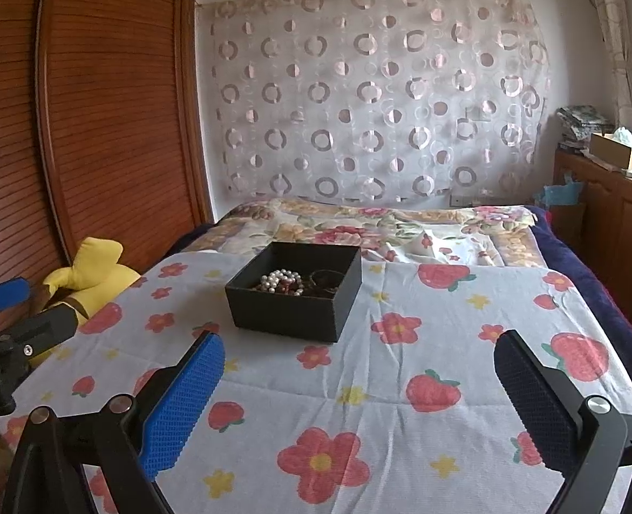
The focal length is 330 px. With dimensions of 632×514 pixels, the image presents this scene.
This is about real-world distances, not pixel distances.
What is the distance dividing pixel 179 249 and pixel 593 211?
2021 millimetres

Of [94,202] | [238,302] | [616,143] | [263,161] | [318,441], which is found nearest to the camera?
[318,441]

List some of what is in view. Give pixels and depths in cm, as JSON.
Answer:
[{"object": "circle-patterned curtain", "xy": [378, 94], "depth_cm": 186.3}]

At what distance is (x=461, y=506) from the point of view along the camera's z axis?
163 millimetres

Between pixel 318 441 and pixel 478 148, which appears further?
pixel 478 148

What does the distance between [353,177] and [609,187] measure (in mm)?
1570

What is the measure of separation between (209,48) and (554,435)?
2545mm

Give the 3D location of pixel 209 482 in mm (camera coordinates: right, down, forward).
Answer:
(-87, 172, 203)

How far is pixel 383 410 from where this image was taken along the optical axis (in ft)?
0.842

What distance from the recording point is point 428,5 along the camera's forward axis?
1520 millimetres

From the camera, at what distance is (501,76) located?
5.236 feet

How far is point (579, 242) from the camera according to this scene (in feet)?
4.810

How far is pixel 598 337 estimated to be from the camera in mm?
265

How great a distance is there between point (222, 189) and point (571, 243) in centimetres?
236.5

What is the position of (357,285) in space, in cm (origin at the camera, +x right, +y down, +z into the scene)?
(5.1, 3.6, 41.1)

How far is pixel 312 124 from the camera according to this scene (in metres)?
2.040

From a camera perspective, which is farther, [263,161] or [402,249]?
[263,161]

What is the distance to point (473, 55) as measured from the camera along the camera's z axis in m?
1.592
